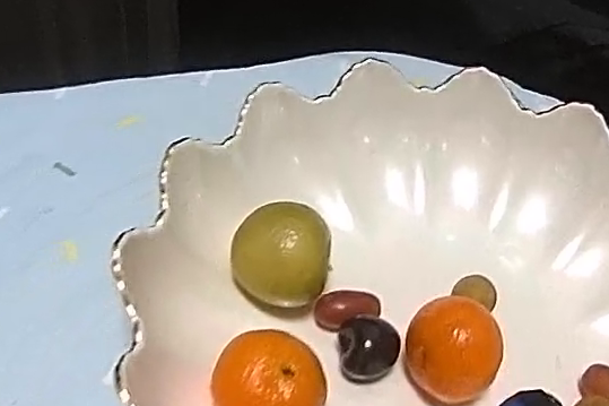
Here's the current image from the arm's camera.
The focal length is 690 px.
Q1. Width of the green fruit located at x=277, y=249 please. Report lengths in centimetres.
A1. Looks like 4.4 centimetres.

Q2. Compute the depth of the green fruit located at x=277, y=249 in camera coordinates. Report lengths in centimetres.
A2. It's about 30.0 centimetres away.

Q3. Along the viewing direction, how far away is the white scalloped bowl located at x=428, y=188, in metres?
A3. Somewhere near 0.359 metres.

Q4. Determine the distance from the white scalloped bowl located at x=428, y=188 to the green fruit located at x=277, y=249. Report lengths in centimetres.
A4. About 11.0 centimetres apart.

